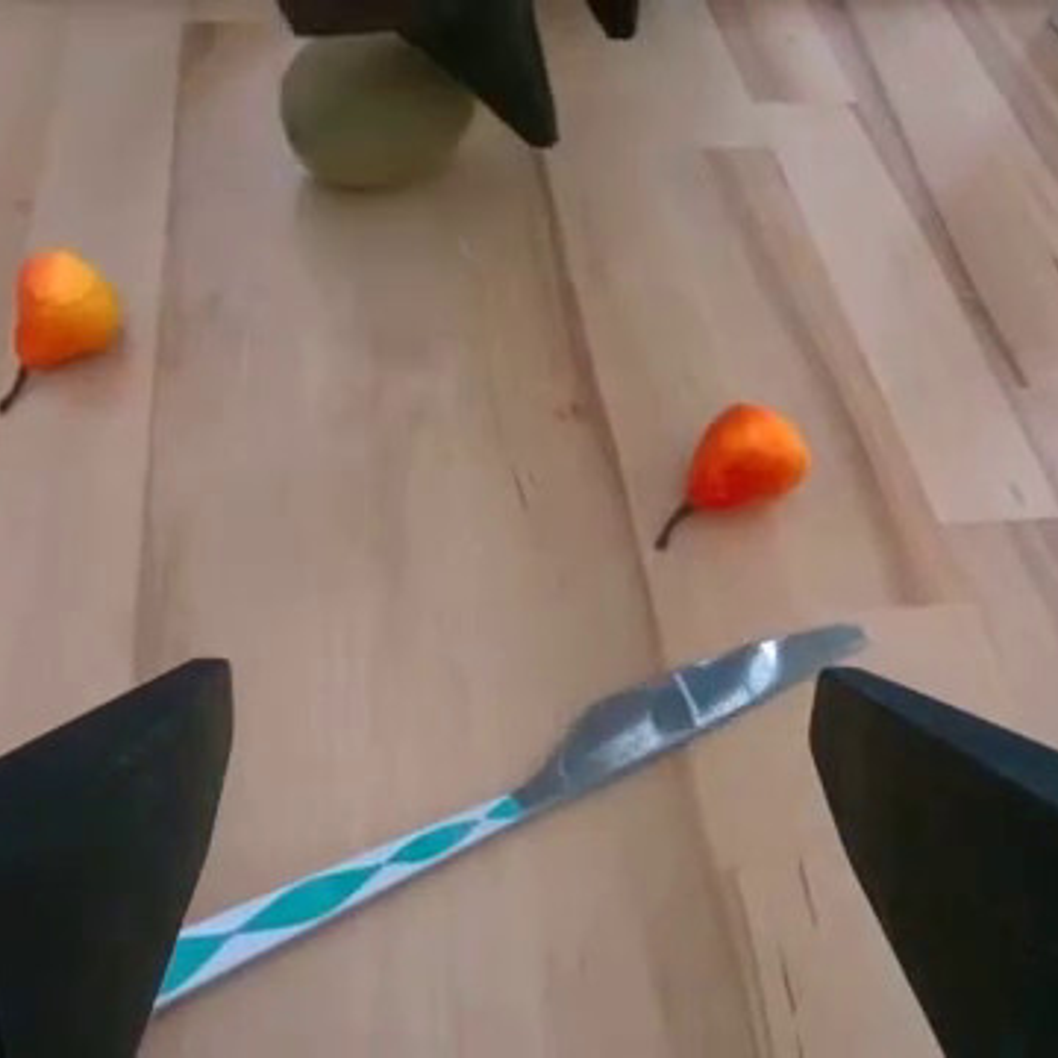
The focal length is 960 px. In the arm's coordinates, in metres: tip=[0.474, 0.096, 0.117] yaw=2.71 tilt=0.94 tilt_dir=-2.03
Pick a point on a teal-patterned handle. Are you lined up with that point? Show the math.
Teal-patterned handle: pixel (245, 930)
Going straight down, the gripper lands at: (475, 926)
Error right in the image ≈ -0.050 m
Error up in the image ≈ -0.004 m
Image right, in the arm's axes = (cos(yaw), sin(yaw)) = (cos(2.71), sin(2.71)) = (-0.908, 0.418)
Image up, in the arm's axes = (-sin(yaw), cos(yaw)) = (-0.418, -0.908)
Move = error right · image right + error up · image up = -0.050 · (-0.908, 0.418) + (-0.004) · (-0.418, -0.908) = (0.047, -0.017) m
Goal = tip + move = (0.474, 0.096) + (0.047, -0.017) = (0.521, 0.079) m
Distance to move = √(0.047² + (-0.017)²) = 0.050 m
Lined up (within 0.02 m)? 0.050 ≥ 0.02, so no
